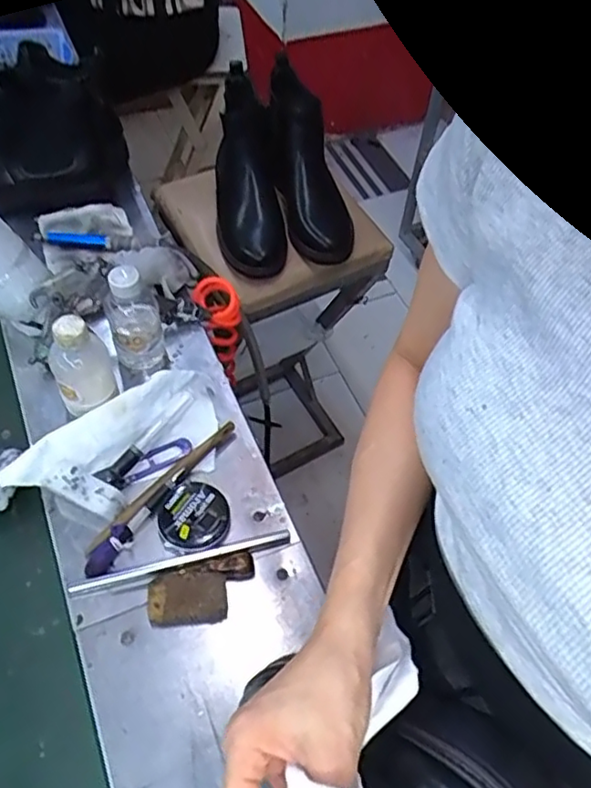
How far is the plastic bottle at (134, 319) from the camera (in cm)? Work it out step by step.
Endpoints: (119, 265), (150, 373)
Real span ≈ 12.5 cm
Apparent span = √((150 − 119)² + (373 − 265)²) = 112 px
Focal length ≈ 620 px
Depth = focal length × real span ÷ apparent span = 620 × 12.5 ÷ 112 = 69.2 cm
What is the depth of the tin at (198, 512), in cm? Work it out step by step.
Endpoints: (156, 515), (230, 515)
Real span ≈ 7.5 cm
Apparent span = 230 − 156 = 74 px
Depth = focal length × real span ÷ apparent span = 620 × 7.5 ÷ 74 = 62.8 cm
